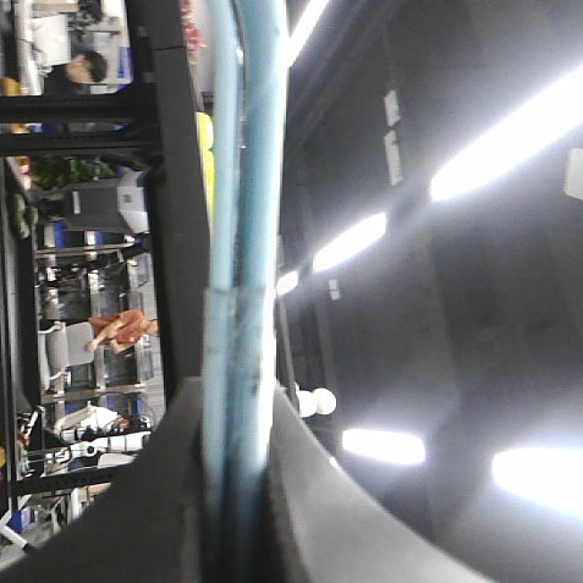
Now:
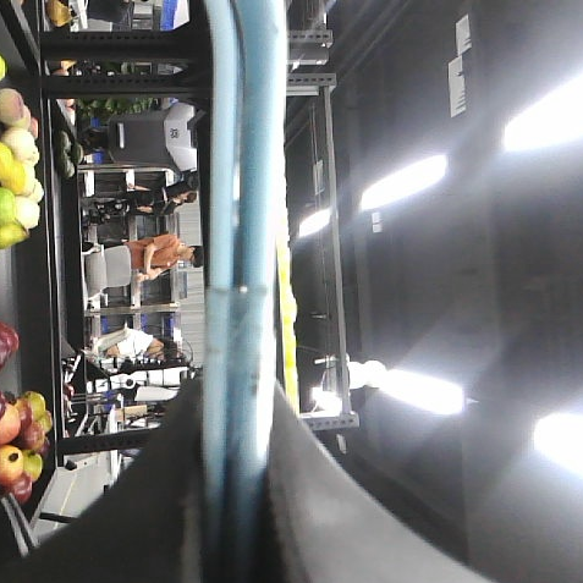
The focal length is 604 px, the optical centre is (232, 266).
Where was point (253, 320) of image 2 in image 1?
moved
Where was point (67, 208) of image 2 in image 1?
[22, 266]
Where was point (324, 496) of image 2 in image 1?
on the gripper
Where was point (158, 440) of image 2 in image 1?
on the gripper
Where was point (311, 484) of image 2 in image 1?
on the gripper
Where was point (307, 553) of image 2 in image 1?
on the gripper
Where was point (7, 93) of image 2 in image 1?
out of view
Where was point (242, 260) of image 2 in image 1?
moved
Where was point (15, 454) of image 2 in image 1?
out of view
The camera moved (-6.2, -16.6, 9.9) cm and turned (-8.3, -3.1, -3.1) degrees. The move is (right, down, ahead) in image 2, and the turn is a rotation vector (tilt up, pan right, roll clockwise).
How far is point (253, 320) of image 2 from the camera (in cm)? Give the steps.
Same point in image 1: it moved, so can't triangulate
Estimated depth ≈ 8.4 cm
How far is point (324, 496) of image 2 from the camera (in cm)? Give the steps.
Same point in image 1: it moves with the camera, so can't triangulate
Estimated depth ≈ 7.8 cm
